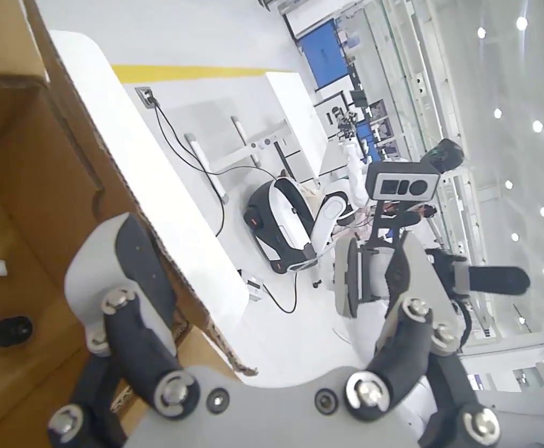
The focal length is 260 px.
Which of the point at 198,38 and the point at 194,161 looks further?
the point at 198,38

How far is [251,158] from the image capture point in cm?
229.4

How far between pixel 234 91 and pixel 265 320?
82.60 inches

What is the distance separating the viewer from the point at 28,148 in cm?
20.7

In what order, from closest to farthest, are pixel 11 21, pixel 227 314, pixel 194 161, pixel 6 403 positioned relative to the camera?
1. pixel 11 21
2. pixel 6 403
3. pixel 227 314
4. pixel 194 161

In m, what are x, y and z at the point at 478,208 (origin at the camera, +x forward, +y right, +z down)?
(6.779, 5.596, -0.411)

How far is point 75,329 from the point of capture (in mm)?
282

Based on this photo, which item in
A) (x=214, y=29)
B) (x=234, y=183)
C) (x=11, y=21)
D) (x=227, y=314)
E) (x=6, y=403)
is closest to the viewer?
(x=11, y=21)

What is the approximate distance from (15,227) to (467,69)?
8.773 m

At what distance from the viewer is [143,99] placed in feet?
4.511

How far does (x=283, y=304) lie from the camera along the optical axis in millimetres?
2049

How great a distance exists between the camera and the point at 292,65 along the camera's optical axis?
17.264 feet

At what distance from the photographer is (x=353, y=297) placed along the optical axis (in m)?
0.203

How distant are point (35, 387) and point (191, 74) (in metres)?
2.127

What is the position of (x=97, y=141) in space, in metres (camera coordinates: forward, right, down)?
(0.195, -0.136, -0.064)

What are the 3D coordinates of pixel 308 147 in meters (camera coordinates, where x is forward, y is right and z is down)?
(1.463, 0.207, -0.435)

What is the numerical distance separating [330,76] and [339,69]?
11.01 inches

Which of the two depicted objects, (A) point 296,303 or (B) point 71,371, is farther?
(A) point 296,303

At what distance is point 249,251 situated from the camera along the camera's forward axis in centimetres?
185.9

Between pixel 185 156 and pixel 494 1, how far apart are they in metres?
8.096

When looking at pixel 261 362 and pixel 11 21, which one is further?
pixel 261 362

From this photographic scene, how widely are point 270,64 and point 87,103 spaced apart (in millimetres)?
4160

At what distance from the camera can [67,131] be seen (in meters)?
0.192
